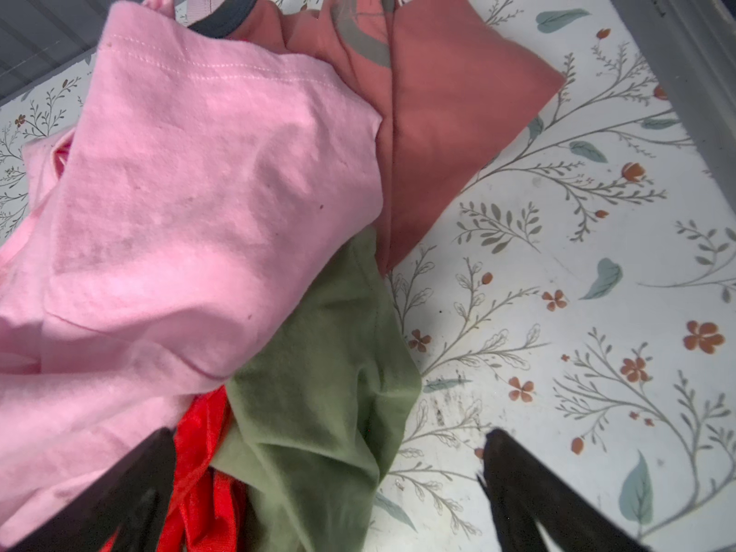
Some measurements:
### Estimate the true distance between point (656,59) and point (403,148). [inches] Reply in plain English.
The distance of point (656,59) from point (403,148) is about 6.8 inches.

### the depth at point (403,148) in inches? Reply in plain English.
The picture puts point (403,148) at a depth of 8.5 inches.

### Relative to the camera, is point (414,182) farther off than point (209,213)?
yes

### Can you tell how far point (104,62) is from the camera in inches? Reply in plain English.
Measured from the camera, point (104,62) is 4.9 inches away.

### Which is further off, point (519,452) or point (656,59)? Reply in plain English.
Given point (519,452) and point (656,59), the farther one from the lens is point (656,59).

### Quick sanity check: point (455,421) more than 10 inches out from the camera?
no

